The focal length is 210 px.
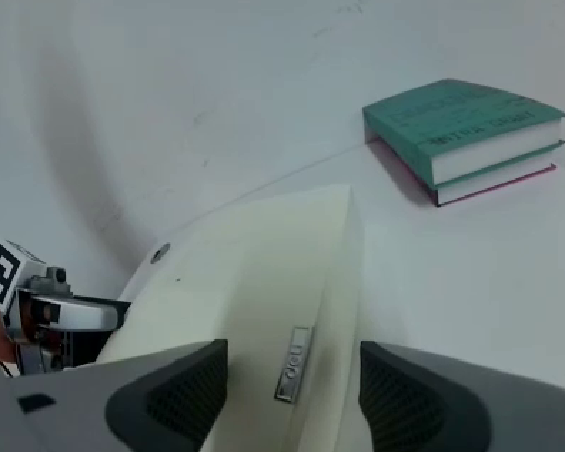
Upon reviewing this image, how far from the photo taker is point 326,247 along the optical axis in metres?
0.12

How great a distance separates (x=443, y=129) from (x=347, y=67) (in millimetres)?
224

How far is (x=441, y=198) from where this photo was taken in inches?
7.05

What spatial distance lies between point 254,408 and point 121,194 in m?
0.63

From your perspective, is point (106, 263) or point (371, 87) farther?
point (106, 263)

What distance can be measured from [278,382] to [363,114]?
40.6 centimetres

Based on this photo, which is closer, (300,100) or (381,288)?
(381,288)

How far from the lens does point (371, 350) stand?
76mm

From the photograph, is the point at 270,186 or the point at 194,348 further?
the point at 270,186

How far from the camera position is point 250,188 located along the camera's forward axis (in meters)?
0.47

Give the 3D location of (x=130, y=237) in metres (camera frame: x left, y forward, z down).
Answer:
(0.483, 0.605, 0.034)

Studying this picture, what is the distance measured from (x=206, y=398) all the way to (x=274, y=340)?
1.60 inches

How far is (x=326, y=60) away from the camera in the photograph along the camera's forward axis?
0.30 meters

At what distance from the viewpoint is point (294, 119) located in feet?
1.22

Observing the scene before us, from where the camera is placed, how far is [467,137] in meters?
0.14

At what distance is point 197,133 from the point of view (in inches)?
15.80

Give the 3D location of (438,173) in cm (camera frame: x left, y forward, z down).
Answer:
(-13.3, 15.8, -4.6)

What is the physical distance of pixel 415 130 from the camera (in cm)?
19.2

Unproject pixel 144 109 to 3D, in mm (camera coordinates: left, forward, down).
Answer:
(285, 373, -243)

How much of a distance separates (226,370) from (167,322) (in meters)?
0.06

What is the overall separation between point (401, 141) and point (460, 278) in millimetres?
148

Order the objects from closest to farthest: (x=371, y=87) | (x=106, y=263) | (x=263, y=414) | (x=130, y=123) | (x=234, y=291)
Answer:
(x=263, y=414) → (x=234, y=291) → (x=371, y=87) → (x=130, y=123) → (x=106, y=263)

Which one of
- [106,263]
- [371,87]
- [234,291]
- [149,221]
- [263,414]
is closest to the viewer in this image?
[263,414]
